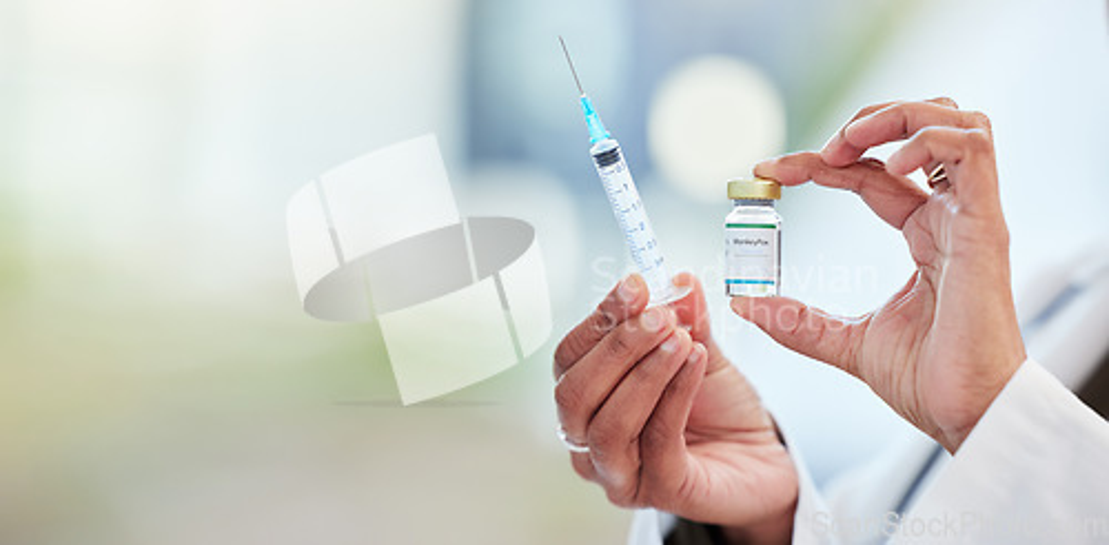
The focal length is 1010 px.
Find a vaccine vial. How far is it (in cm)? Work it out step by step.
Position in the image: (753, 240)
Opposite edges: (750, 295), (755, 178)
Span in the image = √((755 - 750)² + (295 - 178)²) = 117 px
True span ≈ 4.0 cm
Distance = focal length · true span / span in the image = 1010 · 4.0 / 117 = 34.5 cm
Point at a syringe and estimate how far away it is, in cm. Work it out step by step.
Position in the image: (626, 204)
Opposite edges: (560, 36), (668, 302)
Span in the image = √((668 - 560)² + (302 - 36)²) = 287 px
True span ≈ 10.3 cm
Distance = focal length · true span / span in the image = 1010 · 10.3 / 287 = 36.2 cm
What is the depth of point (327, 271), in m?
0.457
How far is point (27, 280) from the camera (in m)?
0.418
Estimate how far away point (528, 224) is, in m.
0.491
